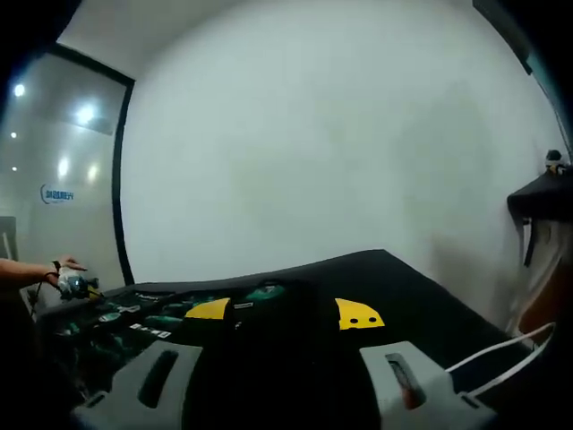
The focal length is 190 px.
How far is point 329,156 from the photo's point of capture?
1.800ft

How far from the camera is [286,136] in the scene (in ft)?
1.91

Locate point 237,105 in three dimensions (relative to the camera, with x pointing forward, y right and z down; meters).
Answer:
(0.631, -0.178, -0.421)

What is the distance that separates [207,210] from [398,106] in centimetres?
78.0

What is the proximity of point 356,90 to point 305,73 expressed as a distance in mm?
199

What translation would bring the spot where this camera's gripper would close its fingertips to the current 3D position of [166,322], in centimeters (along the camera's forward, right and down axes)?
(7.6, -18.3, 10.3)

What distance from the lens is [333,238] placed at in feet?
1.81

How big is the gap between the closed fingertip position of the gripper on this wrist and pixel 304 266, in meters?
0.43

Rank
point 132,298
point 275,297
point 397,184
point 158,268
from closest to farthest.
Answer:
1. point 275,297
2. point 132,298
3. point 397,184
4. point 158,268

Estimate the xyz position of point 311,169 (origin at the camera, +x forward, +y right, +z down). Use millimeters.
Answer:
(565, 83, -136)

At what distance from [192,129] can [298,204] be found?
564mm

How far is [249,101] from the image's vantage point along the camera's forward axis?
2.027 ft

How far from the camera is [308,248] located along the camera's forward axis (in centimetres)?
57.3

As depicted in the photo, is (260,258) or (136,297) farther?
(260,258)

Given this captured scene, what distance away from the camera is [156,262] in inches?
29.99

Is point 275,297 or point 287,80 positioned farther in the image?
point 287,80

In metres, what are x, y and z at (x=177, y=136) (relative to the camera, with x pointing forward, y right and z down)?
(0.713, -0.481, -0.353)

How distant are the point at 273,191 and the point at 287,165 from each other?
0.308 ft

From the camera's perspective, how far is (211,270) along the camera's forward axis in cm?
67.0

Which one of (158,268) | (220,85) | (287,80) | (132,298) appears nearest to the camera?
(132,298)

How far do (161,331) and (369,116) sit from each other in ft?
2.36

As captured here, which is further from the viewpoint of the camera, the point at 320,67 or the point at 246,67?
the point at 246,67

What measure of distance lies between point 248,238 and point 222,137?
0.39 meters

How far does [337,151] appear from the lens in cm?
54.1

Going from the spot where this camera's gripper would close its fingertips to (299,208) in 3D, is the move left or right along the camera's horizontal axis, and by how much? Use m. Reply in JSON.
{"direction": "right", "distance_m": 0.036}

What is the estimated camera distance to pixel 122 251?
81.4 centimetres

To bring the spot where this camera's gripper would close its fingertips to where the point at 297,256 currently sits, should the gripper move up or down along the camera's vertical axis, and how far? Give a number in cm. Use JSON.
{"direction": "down", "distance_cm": 7.6}
